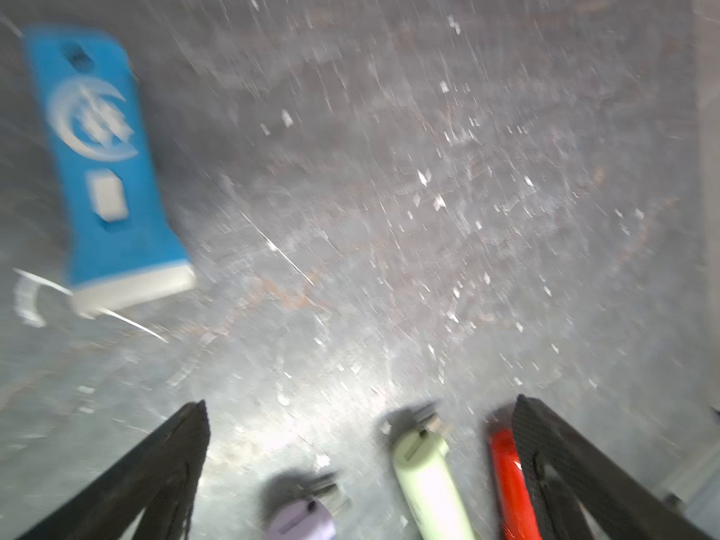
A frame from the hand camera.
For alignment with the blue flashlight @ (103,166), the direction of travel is left.
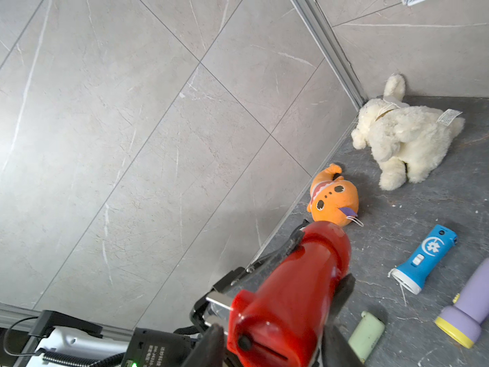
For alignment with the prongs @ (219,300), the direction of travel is left.
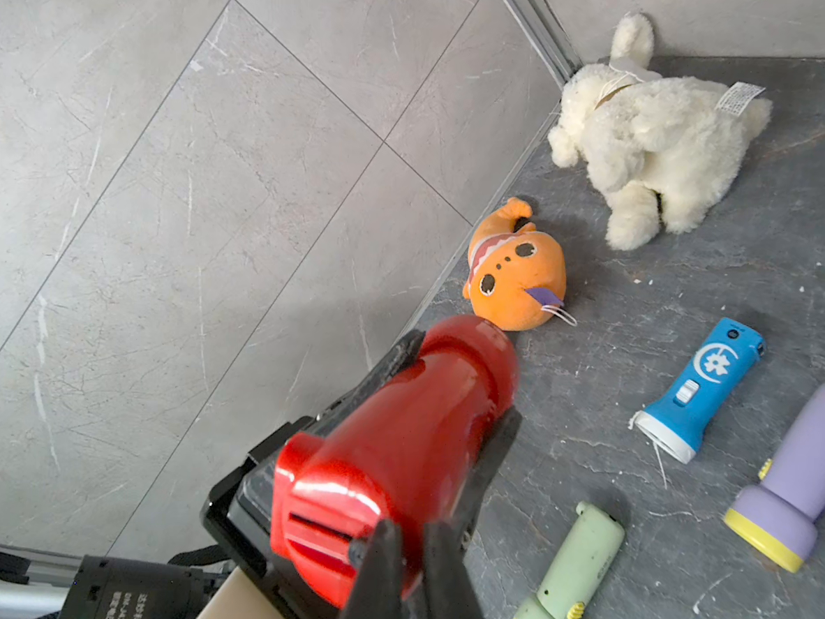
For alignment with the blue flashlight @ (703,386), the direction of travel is right.
